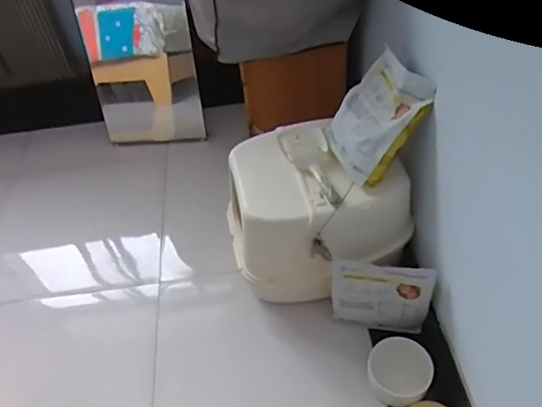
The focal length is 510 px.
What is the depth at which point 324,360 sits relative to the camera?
1422 mm

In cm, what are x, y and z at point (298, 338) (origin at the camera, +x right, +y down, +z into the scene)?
(8.0, 38.7, 146.9)

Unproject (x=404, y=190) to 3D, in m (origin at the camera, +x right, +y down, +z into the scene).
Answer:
(0.359, -0.035, 1.370)

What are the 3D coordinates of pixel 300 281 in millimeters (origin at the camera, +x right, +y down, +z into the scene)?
(82, 215, 1406)

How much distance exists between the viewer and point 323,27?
5.159 ft

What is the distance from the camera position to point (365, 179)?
4.215 feet

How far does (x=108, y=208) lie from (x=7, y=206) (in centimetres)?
41.8

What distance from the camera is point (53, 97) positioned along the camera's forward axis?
6.839 ft

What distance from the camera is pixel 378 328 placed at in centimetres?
143.1

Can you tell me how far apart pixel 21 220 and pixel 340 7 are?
1.53 metres

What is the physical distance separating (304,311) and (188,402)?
16.18 inches

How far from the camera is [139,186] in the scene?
227.7 centimetres

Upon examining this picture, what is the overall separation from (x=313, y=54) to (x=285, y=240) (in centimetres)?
68.1

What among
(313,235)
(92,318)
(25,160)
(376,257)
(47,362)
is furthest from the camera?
(25,160)

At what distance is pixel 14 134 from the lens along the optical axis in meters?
2.10

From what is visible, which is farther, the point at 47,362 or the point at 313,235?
the point at 47,362

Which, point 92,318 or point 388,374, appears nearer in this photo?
point 388,374

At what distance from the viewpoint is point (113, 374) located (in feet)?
5.07

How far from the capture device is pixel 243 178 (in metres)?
1.40

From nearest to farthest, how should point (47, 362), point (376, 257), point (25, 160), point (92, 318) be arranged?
point (376, 257) < point (47, 362) < point (92, 318) < point (25, 160)

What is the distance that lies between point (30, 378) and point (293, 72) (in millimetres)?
1242

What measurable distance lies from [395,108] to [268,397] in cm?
84.6
